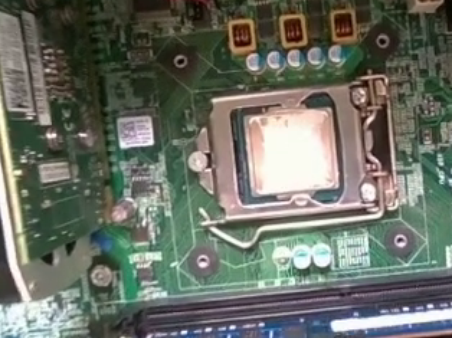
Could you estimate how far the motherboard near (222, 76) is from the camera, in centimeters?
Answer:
21 cm.
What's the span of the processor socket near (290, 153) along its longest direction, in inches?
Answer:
3 in.
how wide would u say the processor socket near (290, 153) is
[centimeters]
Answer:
5 cm.
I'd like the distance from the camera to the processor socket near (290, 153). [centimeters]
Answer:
21 cm.
